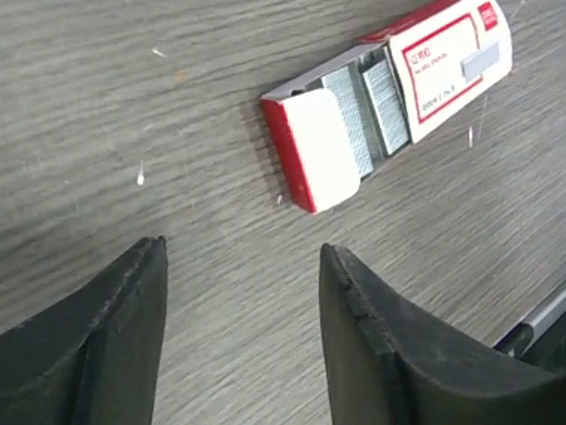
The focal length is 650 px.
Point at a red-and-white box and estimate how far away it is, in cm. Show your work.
Location: (368, 103)
Edges: (361, 41), (418, 141)
Size in the image = √((418 - 361)² + (141 - 41)²) = 115 px
Real size ≈ 3.9 cm
Distance = focal length × real size / size in the image = 650 × 3.9 / 115 = 22.0 cm
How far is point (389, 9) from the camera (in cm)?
23.1
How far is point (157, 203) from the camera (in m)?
0.170
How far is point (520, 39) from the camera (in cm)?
29.5
